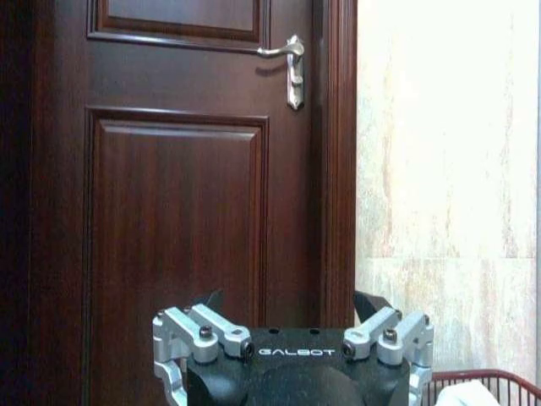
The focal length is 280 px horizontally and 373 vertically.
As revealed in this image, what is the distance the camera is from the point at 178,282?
27.32 inches

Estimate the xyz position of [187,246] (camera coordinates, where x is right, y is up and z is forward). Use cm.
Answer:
(-22.3, -8.1, 69.7)

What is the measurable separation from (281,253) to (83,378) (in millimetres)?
536

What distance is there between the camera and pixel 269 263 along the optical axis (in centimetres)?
71.9

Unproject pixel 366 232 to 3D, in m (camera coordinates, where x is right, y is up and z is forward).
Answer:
(0.214, -0.049, 0.644)

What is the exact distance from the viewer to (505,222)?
686 mm

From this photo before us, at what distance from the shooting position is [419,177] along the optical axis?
664 millimetres

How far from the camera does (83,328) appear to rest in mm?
664

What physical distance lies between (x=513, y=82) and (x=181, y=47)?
85.0 centimetres

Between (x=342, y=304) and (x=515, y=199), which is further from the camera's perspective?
(x=515, y=199)

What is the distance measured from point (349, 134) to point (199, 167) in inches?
14.75

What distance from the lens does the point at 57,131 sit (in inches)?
25.89

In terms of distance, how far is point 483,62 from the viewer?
692 mm

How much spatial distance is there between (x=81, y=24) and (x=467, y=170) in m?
0.986

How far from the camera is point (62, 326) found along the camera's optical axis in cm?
65.7

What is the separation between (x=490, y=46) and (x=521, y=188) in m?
0.281

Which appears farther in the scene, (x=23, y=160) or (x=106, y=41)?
(x=106, y=41)

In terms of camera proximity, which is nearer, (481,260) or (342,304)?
(342,304)

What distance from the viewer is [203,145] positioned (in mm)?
704

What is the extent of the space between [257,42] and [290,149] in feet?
0.748

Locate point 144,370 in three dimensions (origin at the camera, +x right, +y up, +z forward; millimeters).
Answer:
(-328, -312, 683)
